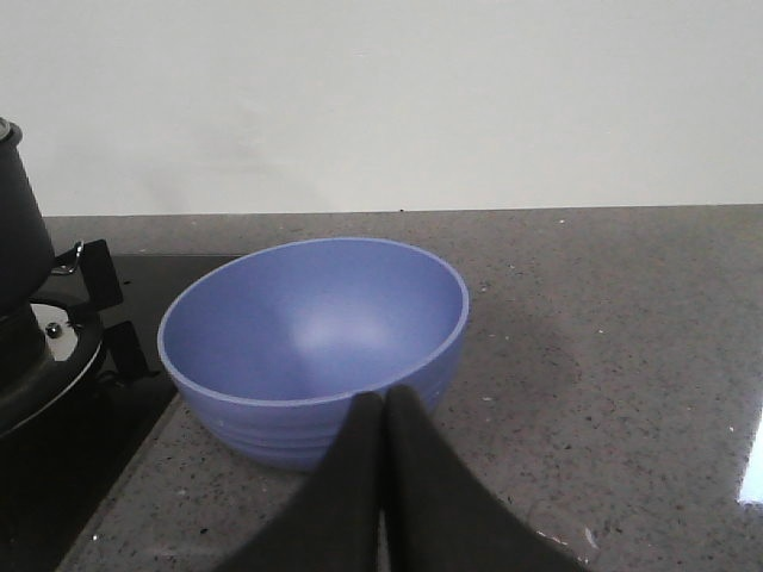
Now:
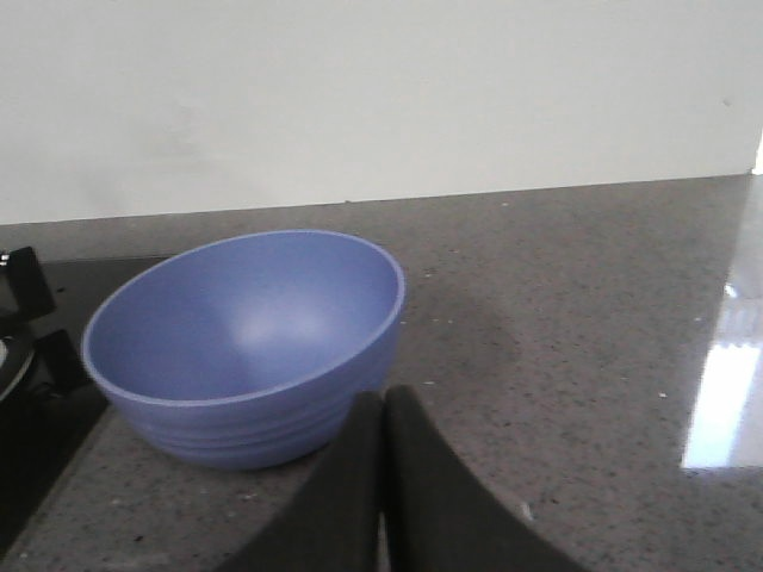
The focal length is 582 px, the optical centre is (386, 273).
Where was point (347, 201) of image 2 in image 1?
[402, 210]
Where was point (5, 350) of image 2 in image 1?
[75, 338]
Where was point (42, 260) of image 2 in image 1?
[111, 253]
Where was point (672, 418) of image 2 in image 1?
[742, 454]
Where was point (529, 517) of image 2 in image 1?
[593, 545]
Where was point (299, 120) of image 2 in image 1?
[361, 129]
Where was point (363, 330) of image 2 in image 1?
[424, 342]
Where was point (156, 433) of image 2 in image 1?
[231, 431]
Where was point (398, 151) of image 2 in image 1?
[457, 163]
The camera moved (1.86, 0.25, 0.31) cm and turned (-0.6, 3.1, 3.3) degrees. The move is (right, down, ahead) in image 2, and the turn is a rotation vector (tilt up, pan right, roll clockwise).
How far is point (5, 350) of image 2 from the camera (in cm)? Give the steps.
In image 1: (75, 338)
Lens distortion: small
Corrected for the turn = (75, 338) rotated by (0.6, -3.1, -3.3) degrees = (38, 353)
Shift in x = 38 - 5 = 33 px
Pixels from centre = 38 - 386 = -348 px
Depth = (focal length * move right - pixels from centre * move ahead) / shift = (582 * 1.86 - (-348) * 0.31) / 33 = (1082.52 - (-107.88)) / 33 = 1190.4 / 33 = 36.1 cm
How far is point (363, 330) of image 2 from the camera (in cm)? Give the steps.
In image 1: (424, 342)
Lens distortion: small
Corrected for the turn = (424, 342) rotated by (0.6, -3.1, -3.3) degrees = (396, 334)
Shift in x = 396 - 363 = 33 px
Pixels from centre = 396 - 386 = 10 px
Depth = (focal length * move right - pixels from centre * move ahead) / shift = (582 * 1.86 - 10 * 0.31) / 33 = (1082.52 - 3.1) / 33 = 1079.42 / 33 = 32.7 cm
